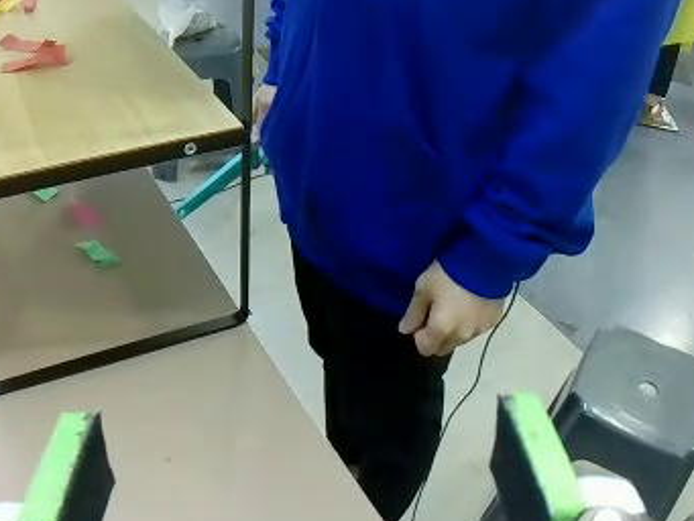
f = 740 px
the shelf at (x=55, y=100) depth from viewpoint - 440 millimeters
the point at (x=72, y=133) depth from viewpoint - 409 millimeters
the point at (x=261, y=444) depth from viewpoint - 449 millimeters
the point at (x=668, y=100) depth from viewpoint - 3075 millimeters
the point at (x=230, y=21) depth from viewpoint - 2349 millimeters
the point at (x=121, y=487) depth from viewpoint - 408 millimeters
